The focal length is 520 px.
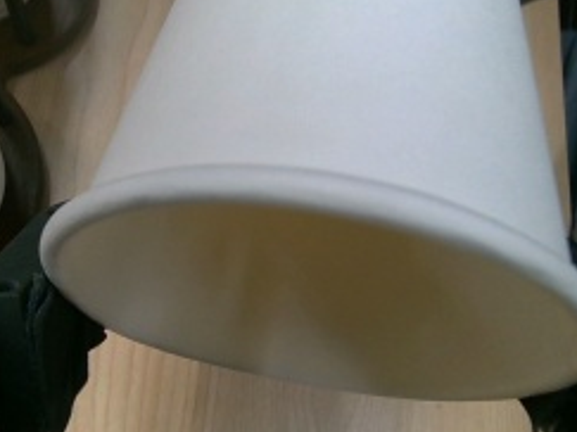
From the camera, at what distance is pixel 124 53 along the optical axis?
233 mm

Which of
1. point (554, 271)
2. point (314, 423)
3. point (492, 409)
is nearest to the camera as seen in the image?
point (554, 271)

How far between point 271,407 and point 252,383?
0.01 meters

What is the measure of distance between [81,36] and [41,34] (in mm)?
21

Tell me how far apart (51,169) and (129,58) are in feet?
0.21

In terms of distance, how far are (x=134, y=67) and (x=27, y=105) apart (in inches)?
2.01

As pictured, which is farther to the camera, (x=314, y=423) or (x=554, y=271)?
(x=314, y=423)

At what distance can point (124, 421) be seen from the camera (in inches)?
7.50

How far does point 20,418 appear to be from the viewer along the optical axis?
0.220 ft

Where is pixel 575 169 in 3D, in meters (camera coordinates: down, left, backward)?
(-0.026, -0.159, -0.308)

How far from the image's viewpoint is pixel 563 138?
306 mm

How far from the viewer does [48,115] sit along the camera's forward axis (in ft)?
0.70

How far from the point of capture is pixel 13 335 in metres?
0.06

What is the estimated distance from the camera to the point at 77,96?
220 mm

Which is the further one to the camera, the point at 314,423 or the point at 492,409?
the point at 492,409

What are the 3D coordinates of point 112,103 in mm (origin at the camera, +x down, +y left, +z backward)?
(-51, 79, -224)

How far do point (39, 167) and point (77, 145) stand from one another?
0.82 inches

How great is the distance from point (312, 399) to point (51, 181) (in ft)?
0.47

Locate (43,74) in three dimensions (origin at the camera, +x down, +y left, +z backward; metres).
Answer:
(-0.063, 0.108, -0.217)

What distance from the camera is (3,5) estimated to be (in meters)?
0.20

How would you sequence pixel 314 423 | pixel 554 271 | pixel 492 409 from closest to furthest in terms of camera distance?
pixel 554 271
pixel 314 423
pixel 492 409

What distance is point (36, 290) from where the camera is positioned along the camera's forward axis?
67 mm
